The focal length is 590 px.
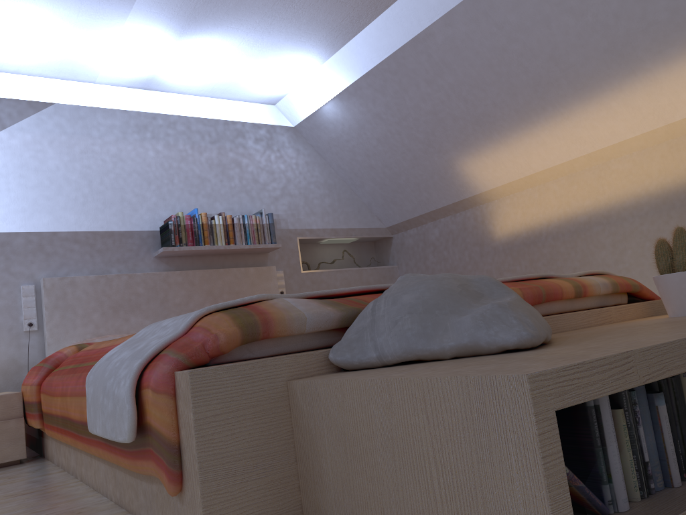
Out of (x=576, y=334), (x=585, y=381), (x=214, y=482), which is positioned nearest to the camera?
(x=585, y=381)

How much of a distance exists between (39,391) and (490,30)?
10.1 ft

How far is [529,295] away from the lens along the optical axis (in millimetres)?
1895

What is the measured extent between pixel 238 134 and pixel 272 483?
12.9 ft

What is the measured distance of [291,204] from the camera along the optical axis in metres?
4.95

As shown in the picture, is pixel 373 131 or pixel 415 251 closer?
pixel 373 131

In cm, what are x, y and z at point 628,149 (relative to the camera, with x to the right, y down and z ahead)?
(172, -65, 359)

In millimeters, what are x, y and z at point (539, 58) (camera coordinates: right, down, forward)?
(1147, -1163, 3466)

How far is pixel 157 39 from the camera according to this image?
3.75 metres

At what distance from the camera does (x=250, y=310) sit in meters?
1.40

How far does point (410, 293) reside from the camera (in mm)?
1422

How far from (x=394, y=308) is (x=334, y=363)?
0.19 metres

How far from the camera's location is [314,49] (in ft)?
13.7

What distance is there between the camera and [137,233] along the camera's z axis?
420 centimetres

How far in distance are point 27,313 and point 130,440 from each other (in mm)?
2857

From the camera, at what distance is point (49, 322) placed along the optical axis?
369 cm

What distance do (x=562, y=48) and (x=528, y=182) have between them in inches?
41.7

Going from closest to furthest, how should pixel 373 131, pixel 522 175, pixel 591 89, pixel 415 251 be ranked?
pixel 591 89 < pixel 522 175 < pixel 373 131 < pixel 415 251

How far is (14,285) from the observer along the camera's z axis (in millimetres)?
3712

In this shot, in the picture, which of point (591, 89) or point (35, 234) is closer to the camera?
point (591, 89)

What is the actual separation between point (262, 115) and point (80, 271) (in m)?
1.95

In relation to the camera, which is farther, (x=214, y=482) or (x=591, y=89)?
(x=591, y=89)

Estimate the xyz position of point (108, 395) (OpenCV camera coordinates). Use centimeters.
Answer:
(-56, 33, 142)
